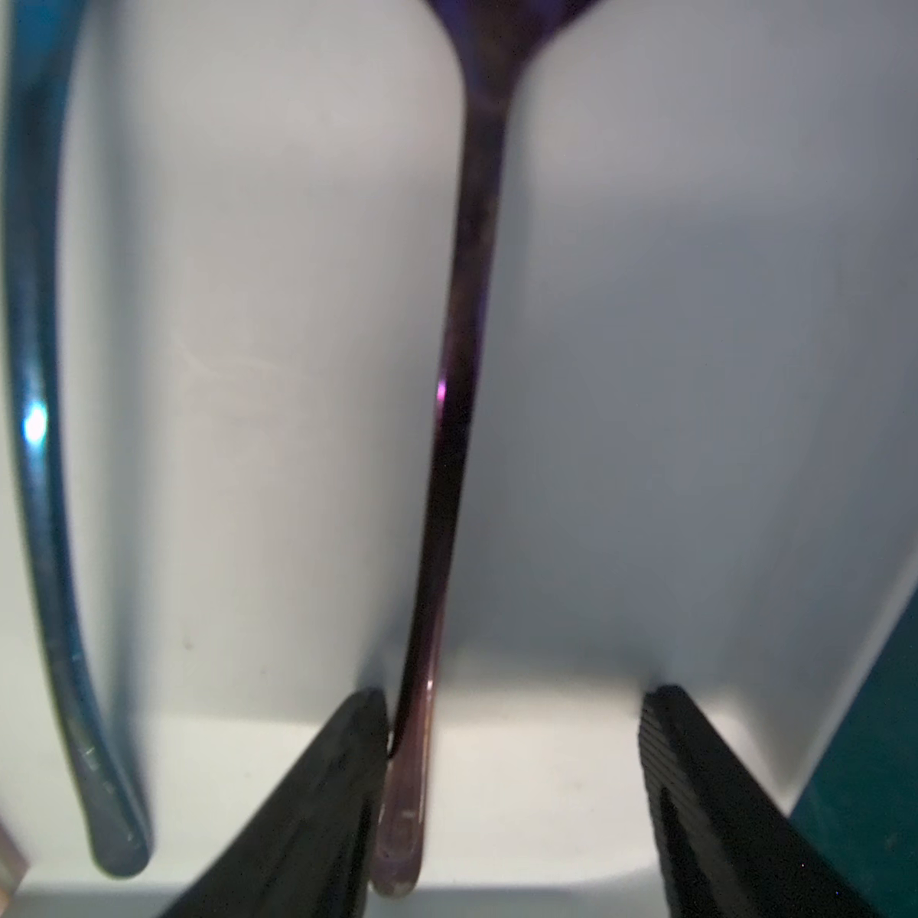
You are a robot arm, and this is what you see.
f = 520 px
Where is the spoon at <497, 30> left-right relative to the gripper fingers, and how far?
I'd say 6 millimetres left.
